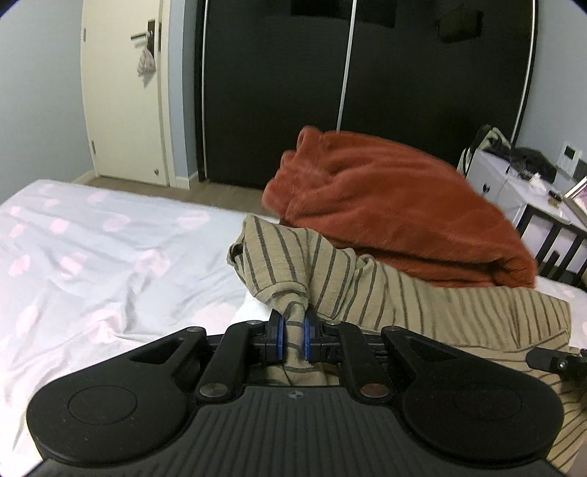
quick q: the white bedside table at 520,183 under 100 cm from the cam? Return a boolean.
true
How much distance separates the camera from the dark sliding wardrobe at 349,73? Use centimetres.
100.1
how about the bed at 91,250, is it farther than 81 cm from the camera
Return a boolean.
false
